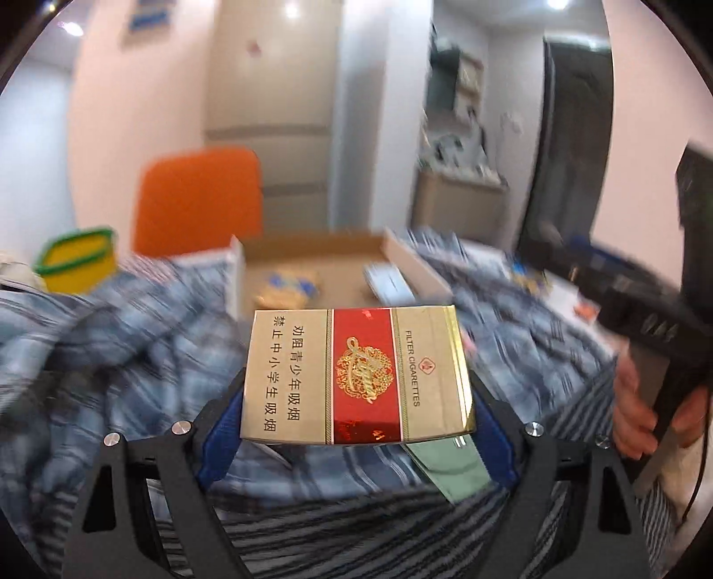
* **est. distance the spot at (122, 250) to the plaid cloth located at (134, 356) (cm):** 162
